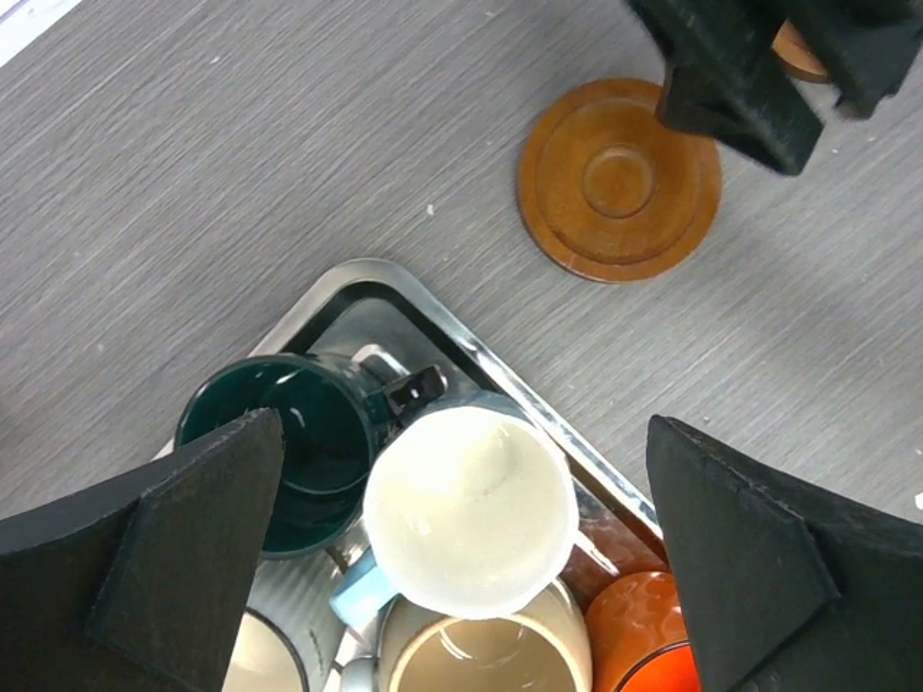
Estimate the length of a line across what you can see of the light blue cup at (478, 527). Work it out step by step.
Physical span ≈ 8.1 cm
Endpoints: (366, 492), (568, 556)
Span in the image = √((568 - 366)² + (556 - 492)²) = 212 px
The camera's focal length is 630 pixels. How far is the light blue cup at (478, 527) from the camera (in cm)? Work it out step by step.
Depth = focal length · physical span / span in the image = 630 · 8.1 / 212 = 24.1 cm
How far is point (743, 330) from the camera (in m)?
0.35
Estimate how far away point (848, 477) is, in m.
0.35
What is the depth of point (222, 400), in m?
0.28
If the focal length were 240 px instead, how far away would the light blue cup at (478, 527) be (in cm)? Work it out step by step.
Depth = focal length · physical span / span in the image = 240 · 8.1 / 212 = 9.2 cm
